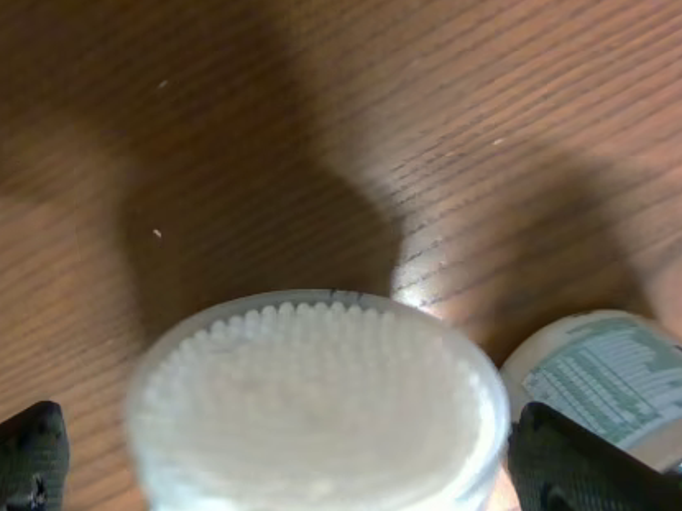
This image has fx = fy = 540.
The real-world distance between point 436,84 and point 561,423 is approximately 0.09 m.
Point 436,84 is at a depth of 0.14 m.
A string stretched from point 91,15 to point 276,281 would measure 0.08 m.
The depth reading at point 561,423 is 0.09 m.
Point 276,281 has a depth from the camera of 0.15 m.
